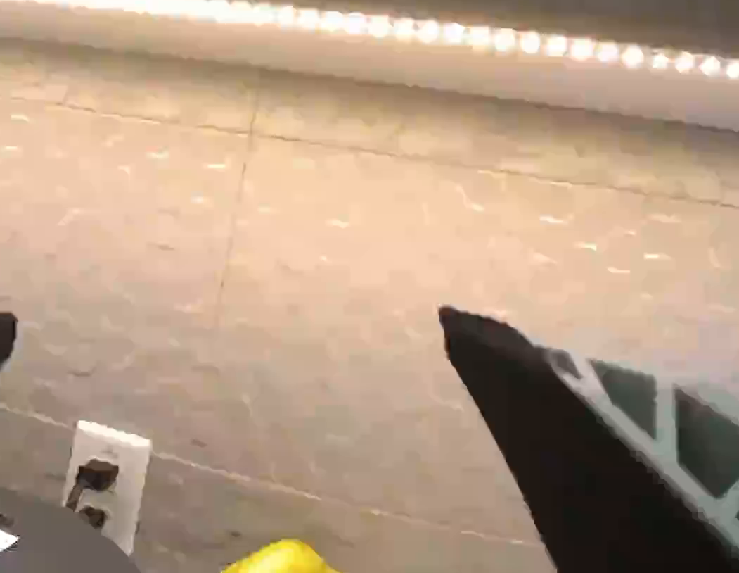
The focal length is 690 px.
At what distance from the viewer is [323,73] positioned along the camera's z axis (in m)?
0.594

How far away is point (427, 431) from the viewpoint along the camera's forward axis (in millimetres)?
614

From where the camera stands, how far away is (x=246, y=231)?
0.618 metres

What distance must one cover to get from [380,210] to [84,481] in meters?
0.357

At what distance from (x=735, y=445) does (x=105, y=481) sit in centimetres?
62.5

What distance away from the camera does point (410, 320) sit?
613 mm

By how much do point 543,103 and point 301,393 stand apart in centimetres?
32.5

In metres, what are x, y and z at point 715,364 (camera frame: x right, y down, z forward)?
(0.286, 0.068, 0.602)

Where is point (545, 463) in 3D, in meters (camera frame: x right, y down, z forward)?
(0.023, 0.023, 0.095)

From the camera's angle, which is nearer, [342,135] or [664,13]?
[664,13]

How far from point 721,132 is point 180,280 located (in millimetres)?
490

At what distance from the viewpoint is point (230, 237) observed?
24.36 inches

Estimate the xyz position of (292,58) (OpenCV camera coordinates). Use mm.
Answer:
(-58, -187, 552)

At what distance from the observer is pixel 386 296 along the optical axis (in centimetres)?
61.3

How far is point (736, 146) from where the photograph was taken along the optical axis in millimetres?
598

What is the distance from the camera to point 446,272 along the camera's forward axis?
2.004 feet

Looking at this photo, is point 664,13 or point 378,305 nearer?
point 664,13

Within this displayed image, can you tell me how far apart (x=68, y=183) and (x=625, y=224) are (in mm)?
507

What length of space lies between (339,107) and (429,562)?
15.65 inches

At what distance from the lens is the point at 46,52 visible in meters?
0.623

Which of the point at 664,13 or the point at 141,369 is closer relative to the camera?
the point at 664,13
